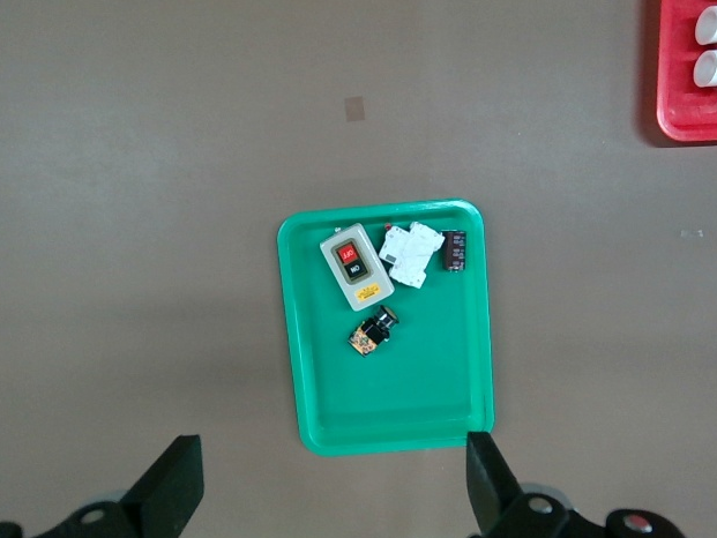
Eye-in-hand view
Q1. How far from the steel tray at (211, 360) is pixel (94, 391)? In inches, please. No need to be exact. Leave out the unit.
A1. Steel tray not visible

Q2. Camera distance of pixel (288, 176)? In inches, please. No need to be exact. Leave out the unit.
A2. 23

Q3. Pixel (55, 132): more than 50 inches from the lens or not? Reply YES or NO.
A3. NO

